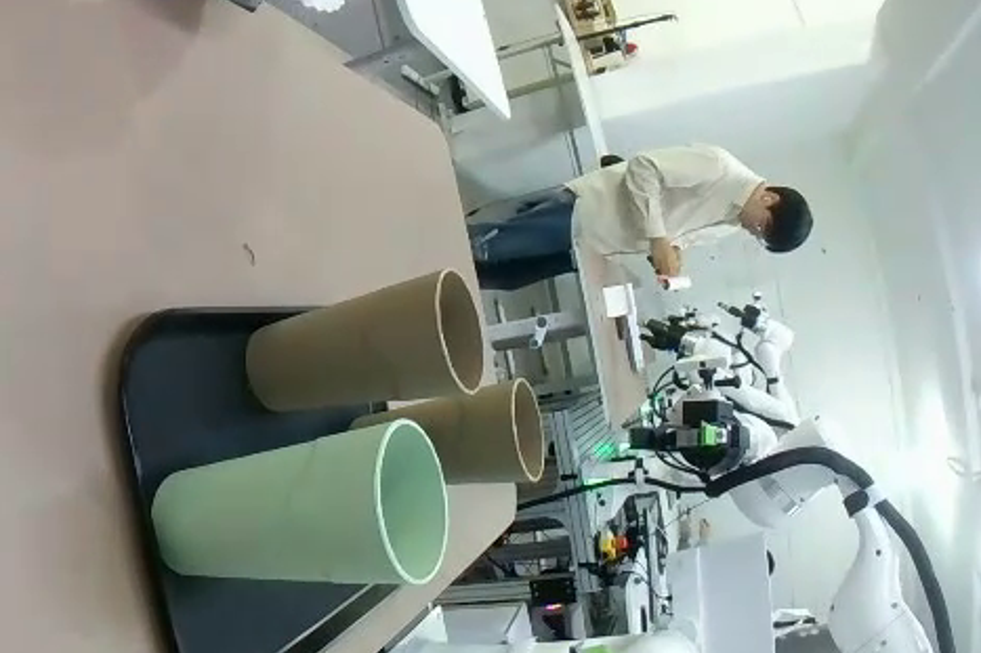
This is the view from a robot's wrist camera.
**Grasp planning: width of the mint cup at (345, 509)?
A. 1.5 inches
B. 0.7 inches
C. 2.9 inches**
C.

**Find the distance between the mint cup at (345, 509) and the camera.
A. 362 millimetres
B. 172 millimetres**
A.

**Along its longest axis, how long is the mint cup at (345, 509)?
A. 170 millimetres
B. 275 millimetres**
A.

